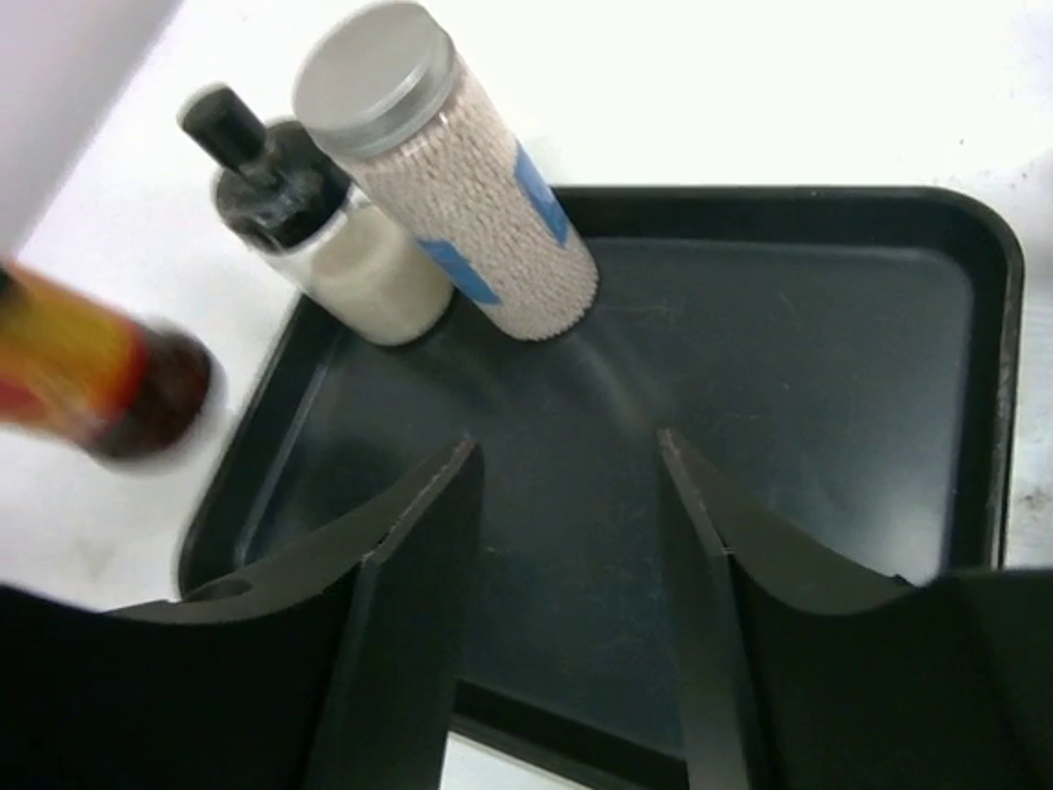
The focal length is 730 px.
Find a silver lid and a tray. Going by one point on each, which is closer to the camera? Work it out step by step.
Silver lid: at (377, 78), depth ≈ 23.2 cm
Tray: at (822, 335), depth ≈ 29.8 cm
Compare the depths: 23.2 < 29.8
Closer to the camera: silver lid
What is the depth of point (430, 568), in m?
0.097
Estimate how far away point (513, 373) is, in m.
0.347
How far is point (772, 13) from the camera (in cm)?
39.3
